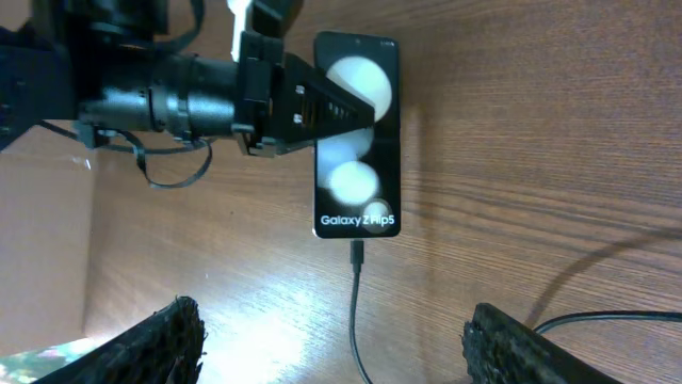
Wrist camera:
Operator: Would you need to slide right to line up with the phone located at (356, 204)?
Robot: yes
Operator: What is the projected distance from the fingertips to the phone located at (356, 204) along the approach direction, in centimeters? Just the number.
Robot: 16.9
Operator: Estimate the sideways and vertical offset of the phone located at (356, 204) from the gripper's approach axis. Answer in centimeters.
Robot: 1.3 right; 5.0 down
